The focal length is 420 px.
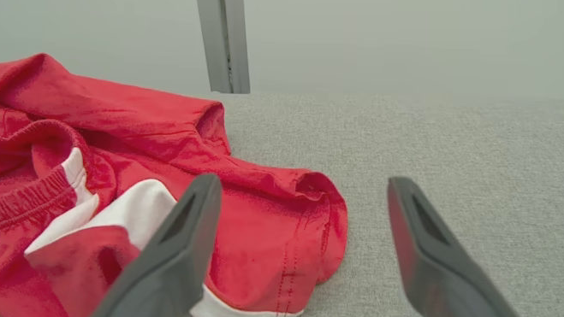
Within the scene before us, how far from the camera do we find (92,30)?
0.746 meters

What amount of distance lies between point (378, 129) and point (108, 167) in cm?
22.7

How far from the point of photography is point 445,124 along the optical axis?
0.393m

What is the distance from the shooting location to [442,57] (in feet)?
2.375

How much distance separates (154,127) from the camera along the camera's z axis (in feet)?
0.980

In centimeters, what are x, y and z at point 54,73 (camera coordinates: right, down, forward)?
(-16.4, -6.1, 30.5)

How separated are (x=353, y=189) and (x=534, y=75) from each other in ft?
1.964

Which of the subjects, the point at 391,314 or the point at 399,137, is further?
the point at 399,137

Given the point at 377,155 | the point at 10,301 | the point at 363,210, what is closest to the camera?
the point at 10,301

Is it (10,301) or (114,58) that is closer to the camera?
(10,301)

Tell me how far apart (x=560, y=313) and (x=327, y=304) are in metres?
0.120

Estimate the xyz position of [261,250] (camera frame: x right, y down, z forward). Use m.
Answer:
(-0.010, 0.048, 0.220)

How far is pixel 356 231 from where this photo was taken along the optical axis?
0.883 ft

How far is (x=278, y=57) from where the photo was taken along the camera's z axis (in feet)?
2.453

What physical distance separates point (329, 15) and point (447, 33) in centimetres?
20.0

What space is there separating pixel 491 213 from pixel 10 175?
0.347m

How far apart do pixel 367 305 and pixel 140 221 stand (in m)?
0.125

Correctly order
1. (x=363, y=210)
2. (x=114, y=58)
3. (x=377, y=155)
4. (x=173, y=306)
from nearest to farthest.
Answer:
(x=173, y=306), (x=363, y=210), (x=377, y=155), (x=114, y=58)

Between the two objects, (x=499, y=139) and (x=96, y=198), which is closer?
(x=96, y=198)

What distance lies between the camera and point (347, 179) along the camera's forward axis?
31.3 centimetres

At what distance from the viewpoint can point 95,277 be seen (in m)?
0.196

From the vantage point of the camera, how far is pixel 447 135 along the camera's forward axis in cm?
37.3

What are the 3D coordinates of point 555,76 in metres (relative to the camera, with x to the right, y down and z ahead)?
(0.477, -0.143, 0.725)
